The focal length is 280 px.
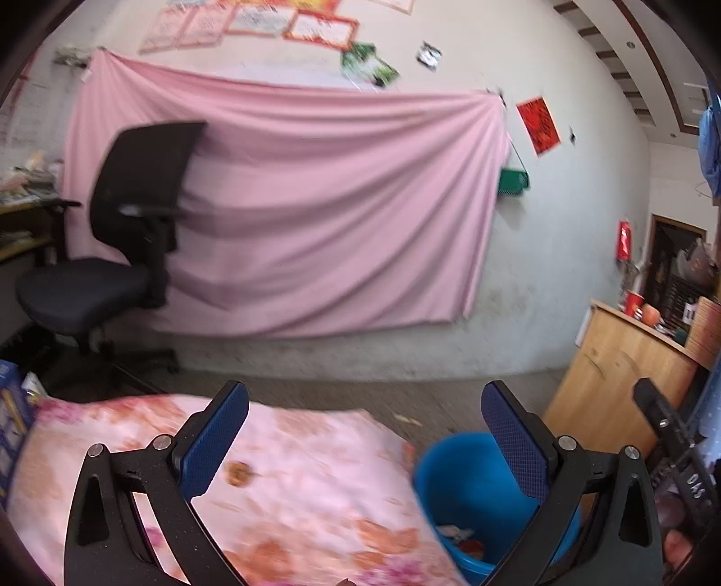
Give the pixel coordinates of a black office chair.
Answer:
(90, 289)

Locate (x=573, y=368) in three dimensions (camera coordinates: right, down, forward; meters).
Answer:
(0.639, 0.194, 0.641)

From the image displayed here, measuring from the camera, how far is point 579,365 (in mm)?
623

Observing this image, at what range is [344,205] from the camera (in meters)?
0.952

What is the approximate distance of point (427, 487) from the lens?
31.3cm

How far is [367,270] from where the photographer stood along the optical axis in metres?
1.034

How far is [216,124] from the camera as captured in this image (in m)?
0.689

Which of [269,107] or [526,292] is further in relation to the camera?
[526,292]

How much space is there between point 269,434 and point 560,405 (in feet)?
2.722

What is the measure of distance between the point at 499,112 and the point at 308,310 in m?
1.295

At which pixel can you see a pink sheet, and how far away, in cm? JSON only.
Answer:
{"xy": [293, 212], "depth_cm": 89.6}

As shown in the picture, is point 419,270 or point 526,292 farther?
point 526,292

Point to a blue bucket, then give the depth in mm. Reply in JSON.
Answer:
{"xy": [469, 487], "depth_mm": 405}

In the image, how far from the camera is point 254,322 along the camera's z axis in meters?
0.981

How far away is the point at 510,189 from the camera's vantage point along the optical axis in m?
1.039

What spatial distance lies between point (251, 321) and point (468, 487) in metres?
0.880

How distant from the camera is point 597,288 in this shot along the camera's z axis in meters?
1.803

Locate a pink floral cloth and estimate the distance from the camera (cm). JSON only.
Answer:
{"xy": [293, 496], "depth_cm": 22.6}

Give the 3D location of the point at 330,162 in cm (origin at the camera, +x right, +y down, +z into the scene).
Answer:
(-11.3, -50.5, 89.4)

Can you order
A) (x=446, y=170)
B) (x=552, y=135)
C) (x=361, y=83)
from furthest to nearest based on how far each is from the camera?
1. (x=552, y=135)
2. (x=446, y=170)
3. (x=361, y=83)

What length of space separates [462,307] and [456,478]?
93.3cm
